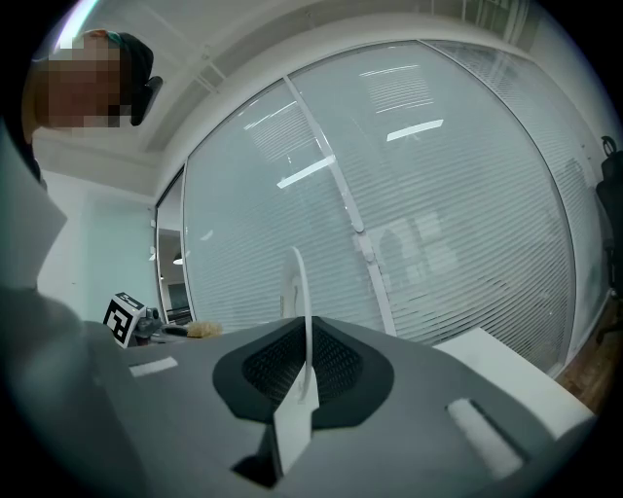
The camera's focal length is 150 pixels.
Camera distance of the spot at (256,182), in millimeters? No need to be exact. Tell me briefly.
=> 647 mm, roughly.
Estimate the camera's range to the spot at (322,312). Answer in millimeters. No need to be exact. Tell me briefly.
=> Approximately 493 mm.
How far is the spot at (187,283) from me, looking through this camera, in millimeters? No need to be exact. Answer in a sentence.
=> It's about 813 mm away.
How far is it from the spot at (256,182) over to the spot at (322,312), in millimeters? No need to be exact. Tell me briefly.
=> Just about 639 mm.
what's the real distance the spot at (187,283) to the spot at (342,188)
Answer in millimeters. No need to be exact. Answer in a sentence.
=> I'd say 1103 mm.
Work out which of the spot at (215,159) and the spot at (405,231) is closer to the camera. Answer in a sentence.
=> The spot at (405,231) is nearer the lens.
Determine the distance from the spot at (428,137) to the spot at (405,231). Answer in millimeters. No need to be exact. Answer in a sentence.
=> That's roughly 385 mm.
